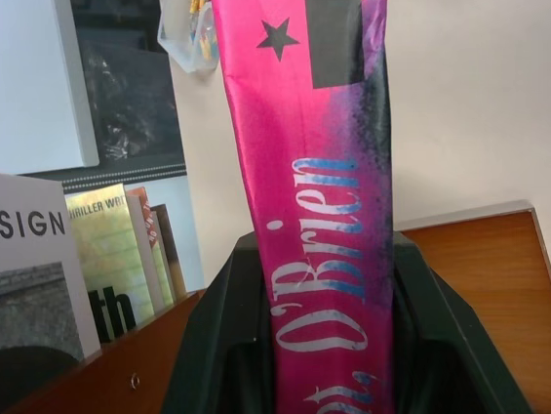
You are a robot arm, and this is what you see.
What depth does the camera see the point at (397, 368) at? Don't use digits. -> Six centimetres.
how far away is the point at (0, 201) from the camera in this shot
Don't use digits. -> Fifteen centimetres.
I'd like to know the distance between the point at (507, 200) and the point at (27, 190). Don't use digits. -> Thirty-one centimetres.
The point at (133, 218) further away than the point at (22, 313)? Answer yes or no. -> Yes.
